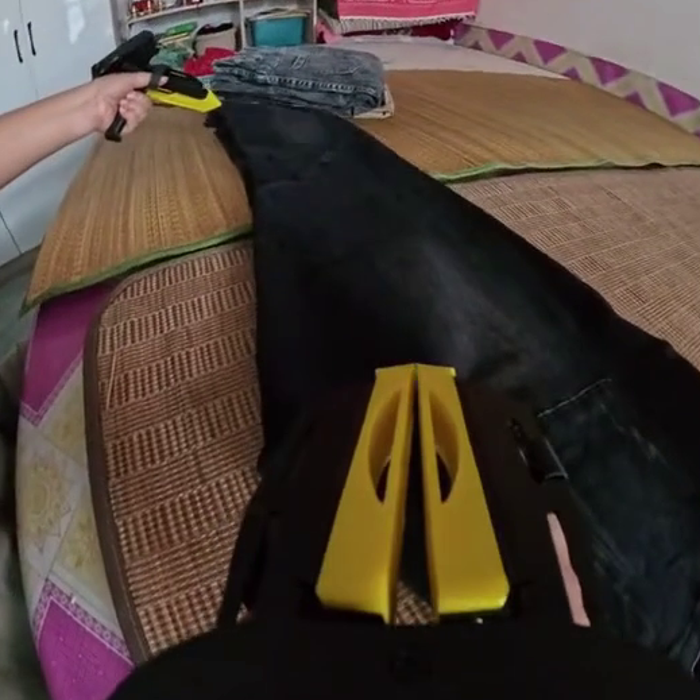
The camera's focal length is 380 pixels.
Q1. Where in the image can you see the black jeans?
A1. [447, 292]

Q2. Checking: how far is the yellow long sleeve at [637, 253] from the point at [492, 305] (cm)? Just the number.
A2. not found

